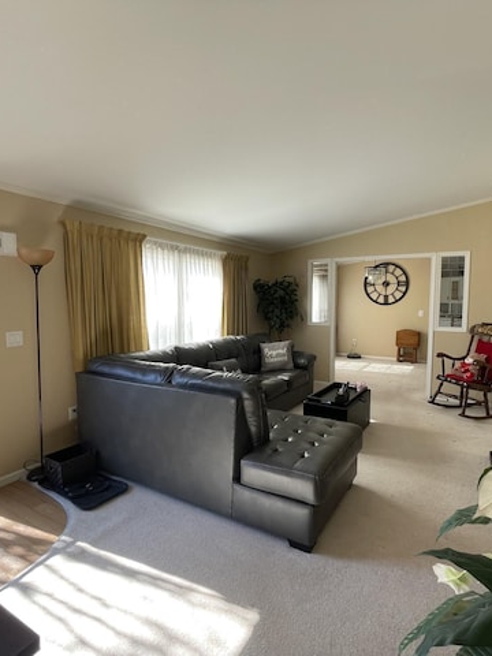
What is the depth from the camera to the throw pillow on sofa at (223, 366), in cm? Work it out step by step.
Edge pixels: (208, 365), (240, 365)
Physical size across the view ≈ 37.1 cm
Size in the image = 240 - 208 = 32 px
Focal length ≈ 380 px
Distance = focal length × physical size / size in the image = 380 × 37.1 / 32 = 440.6 cm
